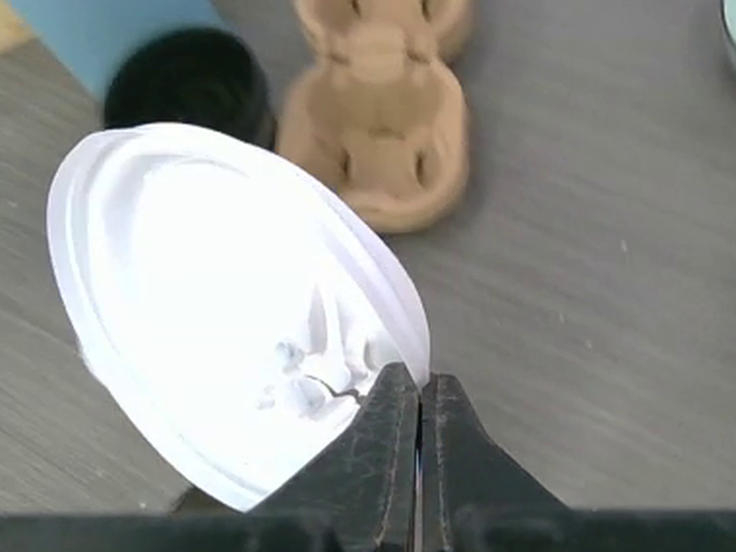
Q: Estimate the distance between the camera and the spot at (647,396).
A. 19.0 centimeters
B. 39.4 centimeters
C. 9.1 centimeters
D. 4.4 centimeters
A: B
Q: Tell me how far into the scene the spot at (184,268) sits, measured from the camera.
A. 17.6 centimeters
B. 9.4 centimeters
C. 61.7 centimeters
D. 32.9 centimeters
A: A
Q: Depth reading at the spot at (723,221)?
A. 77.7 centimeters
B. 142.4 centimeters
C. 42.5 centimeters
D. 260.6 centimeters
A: C
